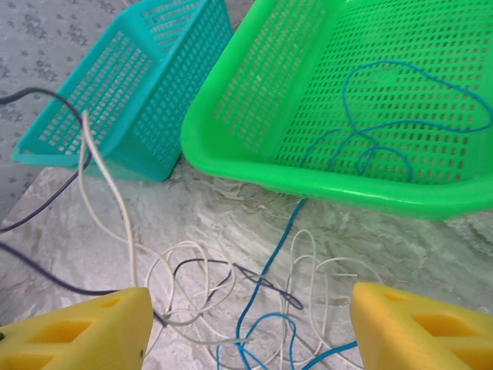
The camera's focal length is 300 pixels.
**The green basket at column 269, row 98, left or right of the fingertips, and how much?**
Right: 2.5 cm

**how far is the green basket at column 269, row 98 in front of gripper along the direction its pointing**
About 28.1 cm

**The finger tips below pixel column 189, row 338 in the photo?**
No

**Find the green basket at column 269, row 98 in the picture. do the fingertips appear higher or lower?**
Lower

